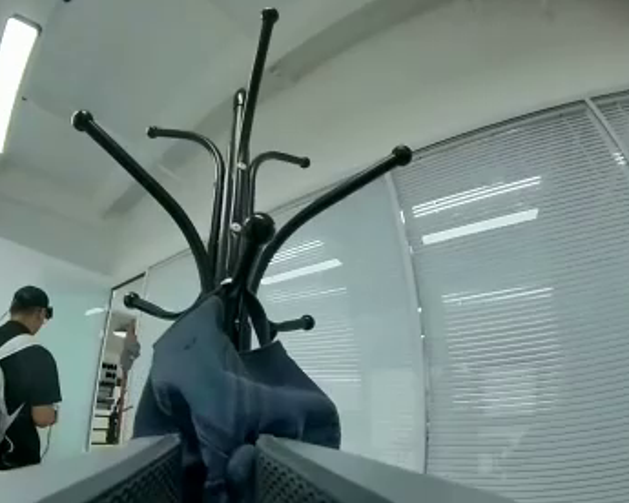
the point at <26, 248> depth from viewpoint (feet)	6.1
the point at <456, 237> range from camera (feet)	3.8
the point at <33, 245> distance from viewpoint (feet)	6.4
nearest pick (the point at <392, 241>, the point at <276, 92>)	point at <392, 241>
